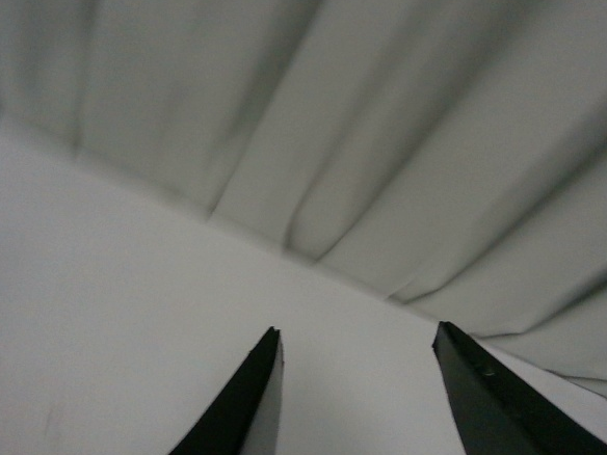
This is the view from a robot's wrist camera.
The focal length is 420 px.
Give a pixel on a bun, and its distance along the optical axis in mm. I can't see the bun here.
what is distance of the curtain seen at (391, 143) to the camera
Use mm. 322 millimeters
